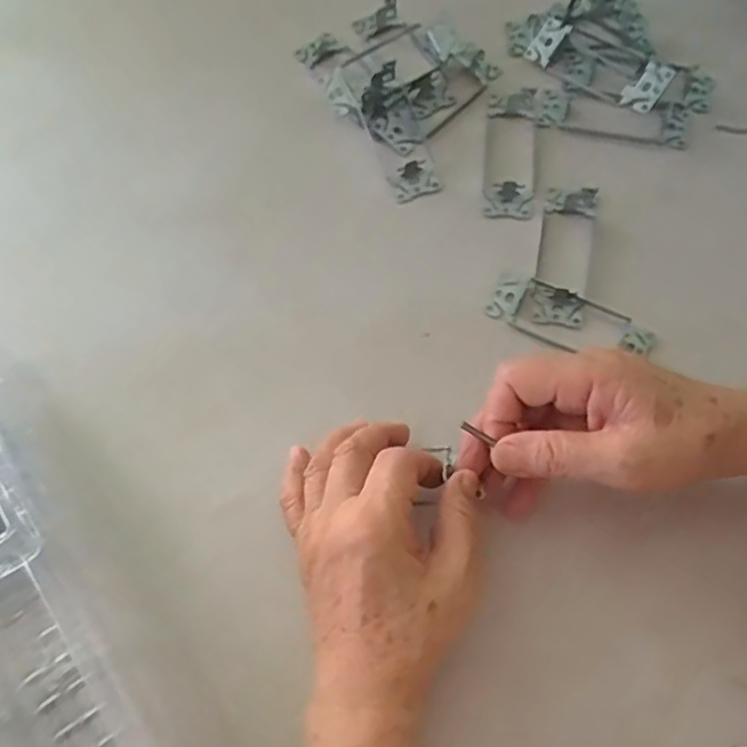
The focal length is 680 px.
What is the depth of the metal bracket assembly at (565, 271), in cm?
44.2
